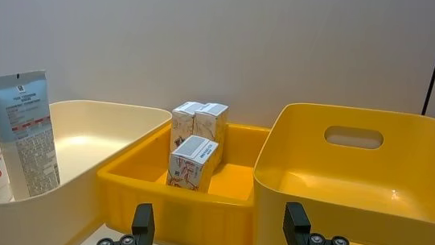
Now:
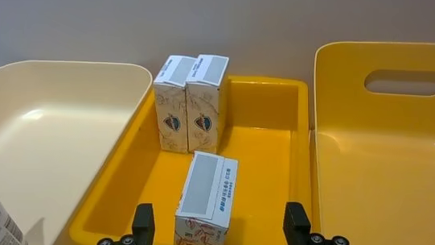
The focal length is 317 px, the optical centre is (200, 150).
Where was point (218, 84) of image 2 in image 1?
[216, 115]
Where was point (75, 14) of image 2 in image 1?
[129, 70]
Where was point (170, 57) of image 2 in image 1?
[187, 102]
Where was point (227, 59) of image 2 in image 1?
[226, 106]
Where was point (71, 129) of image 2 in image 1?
[103, 151]
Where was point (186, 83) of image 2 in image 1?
[195, 112]
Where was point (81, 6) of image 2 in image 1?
[134, 66]
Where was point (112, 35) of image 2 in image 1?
[150, 87]
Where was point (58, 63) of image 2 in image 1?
[107, 103]
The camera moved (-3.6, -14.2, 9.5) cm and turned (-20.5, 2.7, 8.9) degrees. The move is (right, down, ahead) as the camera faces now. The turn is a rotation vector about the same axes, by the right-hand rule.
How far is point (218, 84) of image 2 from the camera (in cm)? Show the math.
Same point in image 1: (216, 115)
Lens distortion: small
Without the rotation = (216, 115) rotated by (20.5, -2.7, -8.9) degrees = (186, -11)
Disparity in y = -11 − 84 = -95 px
Pixels from centre = -11 − 150 = -161 px
Depth = (focal length × move down − pixels from centre × move ahead) ÷ disparity = (317 × (-14.2) − (-161) × 9.5) ÷ (-95) = (-4501.4 − (-1529.5)) ÷ (-95) = -2971.9 ÷ (-95) = 31.3 cm
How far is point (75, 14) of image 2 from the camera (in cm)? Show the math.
Same point in image 1: (129, 70)
Lens distortion: small
Without the rotation = (129, 70) rotated by (20.5, -2.7, -8.9) degrees = (76, -54)
Disparity in y = -54 − 14 = -68 px
Pixels from centre = -54 − 150 = -204 px
Depth = (focal length × move down − pixels from centre × move ahead) ÷ disparity = (317 × (-14.2) − (-204) × 9.5) ÷ (-68) = (-4501.4 − (-1938)) ÷ (-68) = -2563.4 ÷ (-68) = 37.7 cm
